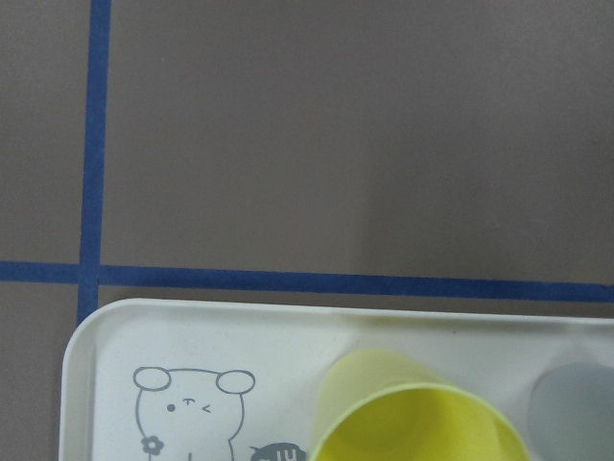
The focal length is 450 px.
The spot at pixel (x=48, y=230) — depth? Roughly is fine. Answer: Close to 223 millimeters.
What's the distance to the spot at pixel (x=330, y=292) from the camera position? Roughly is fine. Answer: It's about 228 millimeters away.
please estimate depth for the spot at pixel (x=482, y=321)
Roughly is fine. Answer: Around 224 millimeters.
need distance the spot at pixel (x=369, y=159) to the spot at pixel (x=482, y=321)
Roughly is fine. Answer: About 99 millimeters.
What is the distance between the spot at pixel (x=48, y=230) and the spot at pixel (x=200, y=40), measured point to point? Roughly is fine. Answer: Straight line: 122 millimeters.
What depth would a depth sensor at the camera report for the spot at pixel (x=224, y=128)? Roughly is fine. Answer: Estimated at 227 millimeters.
